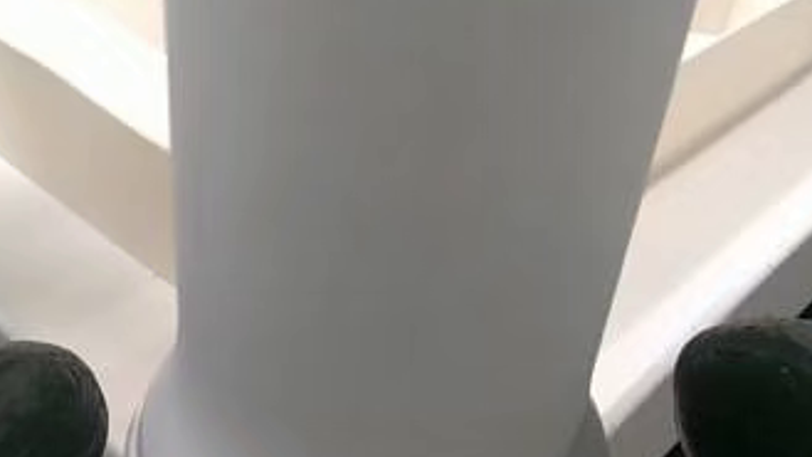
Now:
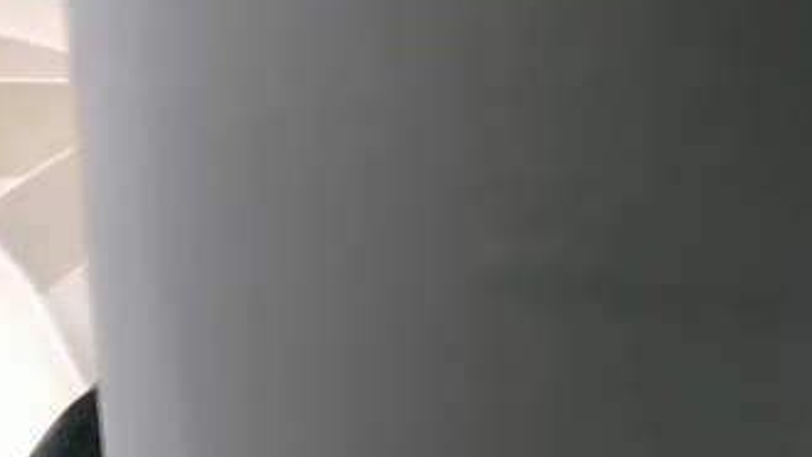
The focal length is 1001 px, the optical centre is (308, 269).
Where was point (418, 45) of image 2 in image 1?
out of view
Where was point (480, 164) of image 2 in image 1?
out of view
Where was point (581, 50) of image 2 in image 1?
out of view
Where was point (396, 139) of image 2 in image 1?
out of view
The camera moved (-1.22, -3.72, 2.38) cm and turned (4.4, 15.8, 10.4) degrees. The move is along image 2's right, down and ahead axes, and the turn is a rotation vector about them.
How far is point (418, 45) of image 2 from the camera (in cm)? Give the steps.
In image 1: out of view, so can't triangulate
Estimated depth ≈ 5.1 cm
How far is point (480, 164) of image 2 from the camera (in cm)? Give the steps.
In image 1: out of view, so can't triangulate
Estimated depth ≈ 5.2 cm
